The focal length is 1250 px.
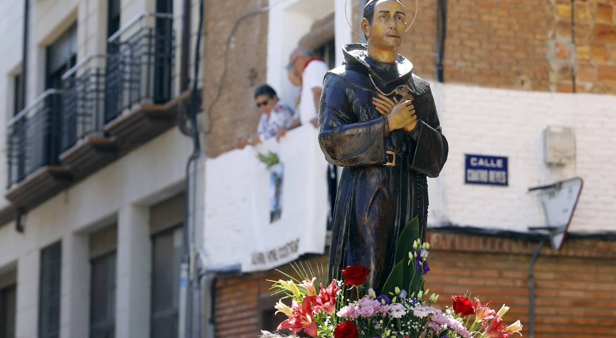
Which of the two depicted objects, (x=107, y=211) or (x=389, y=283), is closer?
(x=389, y=283)

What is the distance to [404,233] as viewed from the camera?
546cm

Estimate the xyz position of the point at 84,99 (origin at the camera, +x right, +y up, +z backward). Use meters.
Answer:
(-3.34, 1.05, -18.75)

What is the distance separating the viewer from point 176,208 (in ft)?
55.9

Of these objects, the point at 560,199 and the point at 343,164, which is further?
the point at 560,199

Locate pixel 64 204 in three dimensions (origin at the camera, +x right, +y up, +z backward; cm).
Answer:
(-407, -60, -2093)

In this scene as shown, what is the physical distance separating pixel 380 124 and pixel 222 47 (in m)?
10.2

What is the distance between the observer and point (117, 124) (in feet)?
56.5

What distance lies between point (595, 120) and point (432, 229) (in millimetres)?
2205

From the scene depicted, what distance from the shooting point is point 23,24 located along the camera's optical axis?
23.5 metres

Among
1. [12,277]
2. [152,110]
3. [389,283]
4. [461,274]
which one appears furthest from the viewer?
[12,277]

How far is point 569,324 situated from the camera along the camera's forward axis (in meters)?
12.6

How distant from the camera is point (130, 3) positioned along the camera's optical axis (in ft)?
60.6

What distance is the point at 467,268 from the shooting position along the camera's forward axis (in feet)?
40.4

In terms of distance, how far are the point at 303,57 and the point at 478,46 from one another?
5.90 ft

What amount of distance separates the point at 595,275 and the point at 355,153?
25.7 feet

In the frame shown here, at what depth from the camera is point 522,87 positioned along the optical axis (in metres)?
12.7

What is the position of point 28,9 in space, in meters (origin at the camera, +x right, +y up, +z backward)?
(-5.23, 2.98, -23.37)

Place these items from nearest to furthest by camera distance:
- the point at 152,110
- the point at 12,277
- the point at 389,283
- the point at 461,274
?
1. the point at 389,283
2. the point at 461,274
3. the point at 152,110
4. the point at 12,277

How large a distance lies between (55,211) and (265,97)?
8.70m

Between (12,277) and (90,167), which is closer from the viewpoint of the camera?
(90,167)

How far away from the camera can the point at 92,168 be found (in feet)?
63.6

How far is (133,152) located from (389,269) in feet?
42.2
